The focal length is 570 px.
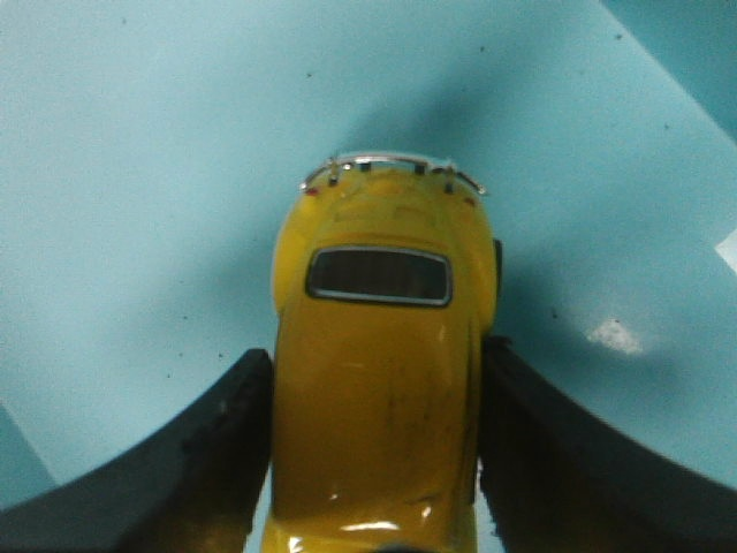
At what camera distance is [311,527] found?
3.84 inches

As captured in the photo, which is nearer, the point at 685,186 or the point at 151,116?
the point at 685,186

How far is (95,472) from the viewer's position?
0.068 m

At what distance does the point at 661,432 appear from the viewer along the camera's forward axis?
0.150 meters

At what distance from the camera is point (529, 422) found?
0.085 metres

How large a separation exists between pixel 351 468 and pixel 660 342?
0.095 m

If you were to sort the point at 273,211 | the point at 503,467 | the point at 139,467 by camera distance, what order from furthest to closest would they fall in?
1. the point at 273,211
2. the point at 503,467
3. the point at 139,467

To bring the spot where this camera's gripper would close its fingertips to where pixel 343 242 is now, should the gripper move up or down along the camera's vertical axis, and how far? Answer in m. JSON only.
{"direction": "up", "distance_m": 0.035}

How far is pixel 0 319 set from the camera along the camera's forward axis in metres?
0.192

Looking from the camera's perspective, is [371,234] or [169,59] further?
[169,59]

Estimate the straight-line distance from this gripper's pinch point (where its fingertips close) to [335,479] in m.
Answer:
0.020

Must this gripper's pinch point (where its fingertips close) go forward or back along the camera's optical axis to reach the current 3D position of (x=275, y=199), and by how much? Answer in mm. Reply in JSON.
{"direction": "forward", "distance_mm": 55}

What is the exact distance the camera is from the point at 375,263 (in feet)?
0.355

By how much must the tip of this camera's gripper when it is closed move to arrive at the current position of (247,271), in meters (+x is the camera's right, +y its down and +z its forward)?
(-0.037, -0.028, 0.057)

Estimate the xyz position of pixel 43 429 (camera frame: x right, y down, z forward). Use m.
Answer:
(-0.107, 0.058, 0.189)

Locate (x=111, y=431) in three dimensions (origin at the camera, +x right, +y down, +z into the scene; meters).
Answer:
(-0.083, 0.057, 0.184)

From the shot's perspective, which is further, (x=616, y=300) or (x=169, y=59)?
(x=169, y=59)

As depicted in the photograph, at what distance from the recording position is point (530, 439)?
0.085m

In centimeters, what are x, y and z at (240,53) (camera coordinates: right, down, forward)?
(-3.9, -6.0, 17.3)

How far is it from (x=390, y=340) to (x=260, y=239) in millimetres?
82

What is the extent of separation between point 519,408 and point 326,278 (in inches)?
1.64

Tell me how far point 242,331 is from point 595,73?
12.4cm

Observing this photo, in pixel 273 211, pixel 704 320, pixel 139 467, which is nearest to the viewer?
pixel 139 467

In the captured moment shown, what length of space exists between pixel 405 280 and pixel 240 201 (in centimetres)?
8.4

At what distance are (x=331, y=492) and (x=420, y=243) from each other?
47mm

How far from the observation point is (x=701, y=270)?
0.147 meters

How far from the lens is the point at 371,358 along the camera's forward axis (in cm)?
10.1
